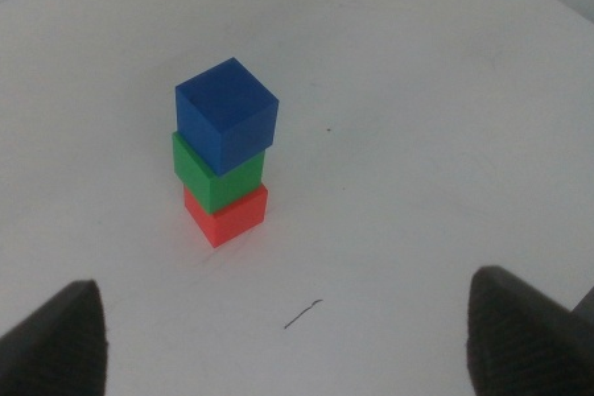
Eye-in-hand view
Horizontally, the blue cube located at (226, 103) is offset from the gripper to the left.
